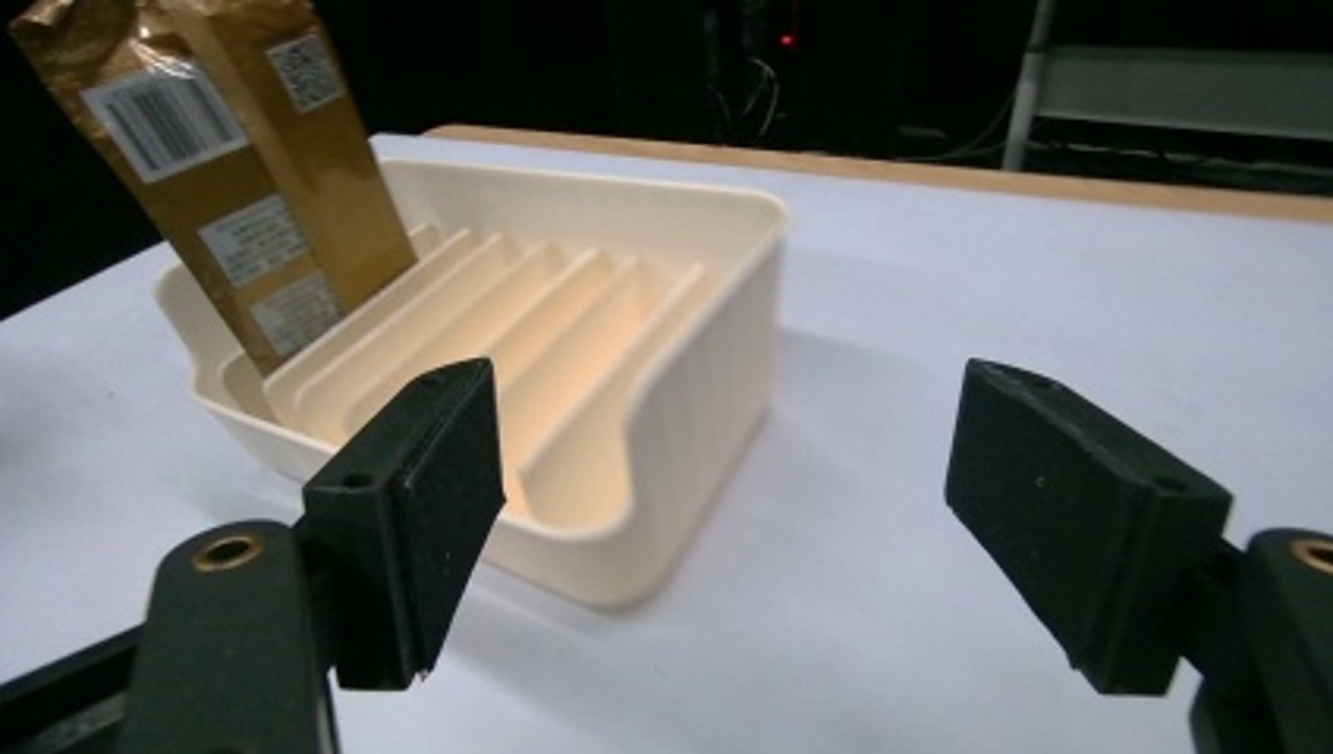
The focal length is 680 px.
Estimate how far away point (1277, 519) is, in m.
0.227
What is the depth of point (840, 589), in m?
0.229
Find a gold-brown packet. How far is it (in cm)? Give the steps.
Pixel: (218, 174)
Endpoints: (137, 199), (333, 53)
Size in the image = √((333 - 137)² + (199 - 53)²) = 244 px
Actual size ≈ 8.6 cm
Distance = focal length · actual size / size in the image = 680 · 8.6 / 244 = 24.0 cm
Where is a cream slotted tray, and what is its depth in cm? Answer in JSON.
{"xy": [693, 362], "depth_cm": 19.9}
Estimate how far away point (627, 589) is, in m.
0.222
